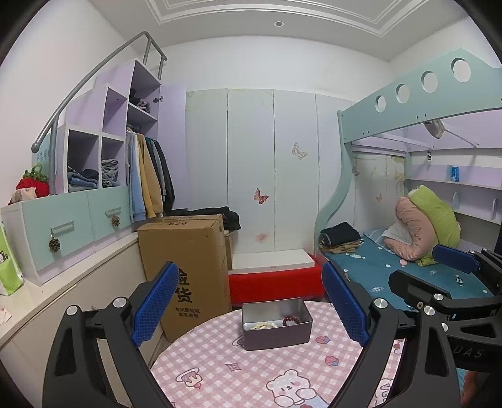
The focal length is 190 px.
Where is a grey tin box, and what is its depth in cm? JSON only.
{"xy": [281, 336], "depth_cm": 33.3}
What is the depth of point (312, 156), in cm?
162.5
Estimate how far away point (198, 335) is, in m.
0.379
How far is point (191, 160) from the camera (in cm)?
157.8
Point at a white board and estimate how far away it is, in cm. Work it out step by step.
Position in the image: (250, 129)
Edge pixels: (227, 171), (273, 170)
Span in the image = √((273 - 227)² + (171 - 170)²) = 46 px
True span ≈ 39.2 cm
Distance = focal length · true span / span in the image = 190 · 39.2 / 46 = 161.9 cm
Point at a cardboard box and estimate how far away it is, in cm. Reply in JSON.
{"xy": [192, 241], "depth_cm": 92.4}
